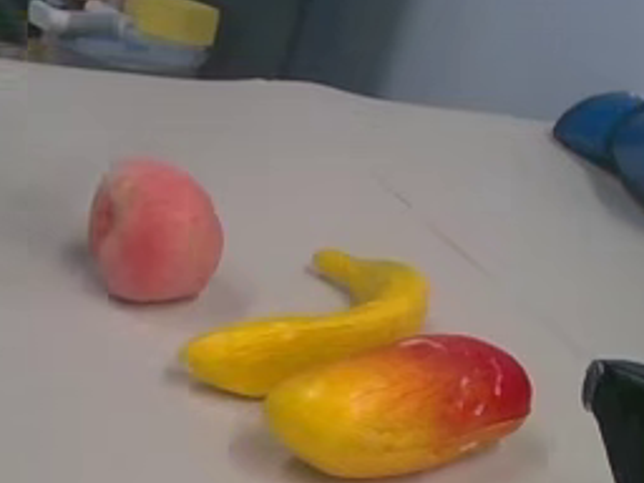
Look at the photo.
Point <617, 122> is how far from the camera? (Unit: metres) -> 0.828 metres
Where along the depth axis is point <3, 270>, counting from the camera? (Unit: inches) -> 16.5 inches
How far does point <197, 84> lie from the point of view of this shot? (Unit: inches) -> 29.9 inches
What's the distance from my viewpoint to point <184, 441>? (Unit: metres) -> 0.348 metres
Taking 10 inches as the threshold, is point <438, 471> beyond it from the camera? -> Yes
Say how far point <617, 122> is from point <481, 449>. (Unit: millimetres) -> 492 millimetres
